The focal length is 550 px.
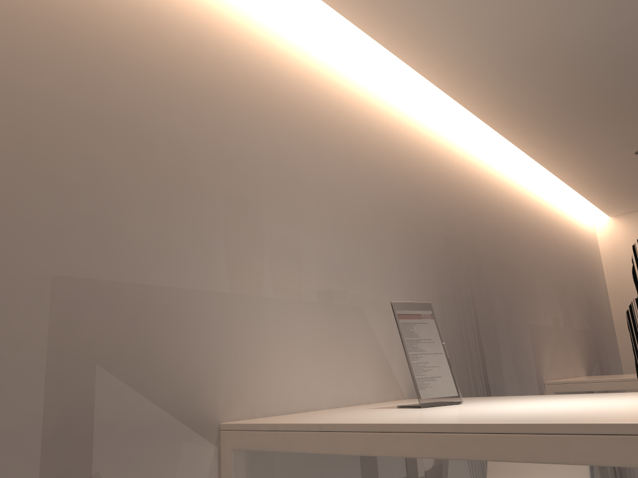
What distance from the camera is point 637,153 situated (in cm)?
390

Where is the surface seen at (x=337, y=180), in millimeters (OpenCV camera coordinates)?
(74, -234, 2222)

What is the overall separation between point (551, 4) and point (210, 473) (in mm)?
2135

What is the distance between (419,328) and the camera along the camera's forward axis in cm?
179

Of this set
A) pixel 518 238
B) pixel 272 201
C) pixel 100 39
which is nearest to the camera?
pixel 100 39

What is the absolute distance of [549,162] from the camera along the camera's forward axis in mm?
3961

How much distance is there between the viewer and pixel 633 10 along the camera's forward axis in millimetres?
2302

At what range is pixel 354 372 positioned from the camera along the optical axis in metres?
2.05

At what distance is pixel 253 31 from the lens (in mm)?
2006

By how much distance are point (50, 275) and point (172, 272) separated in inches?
13.2

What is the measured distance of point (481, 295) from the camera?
122 inches

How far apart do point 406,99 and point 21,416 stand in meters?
2.30

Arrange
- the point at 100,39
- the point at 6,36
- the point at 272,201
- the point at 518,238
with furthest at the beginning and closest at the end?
1. the point at 518,238
2. the point at 272,201
3. the point at 100,39
4. the point at 6,36

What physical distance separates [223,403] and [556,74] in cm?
230

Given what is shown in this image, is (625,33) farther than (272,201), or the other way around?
(625,33)

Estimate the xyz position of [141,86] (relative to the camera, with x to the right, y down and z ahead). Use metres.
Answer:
(-0.50, -0.43, 1.56)

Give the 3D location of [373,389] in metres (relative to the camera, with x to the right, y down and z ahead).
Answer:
(0.21, 0.58, 2.12)

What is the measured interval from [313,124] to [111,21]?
0.86 metres

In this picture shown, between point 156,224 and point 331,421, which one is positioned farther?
point 156,224

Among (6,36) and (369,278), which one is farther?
(369,278)

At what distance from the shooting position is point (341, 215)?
2.20 meters

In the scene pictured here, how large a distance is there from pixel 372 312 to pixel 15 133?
1430mm

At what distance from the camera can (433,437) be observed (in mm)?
1123
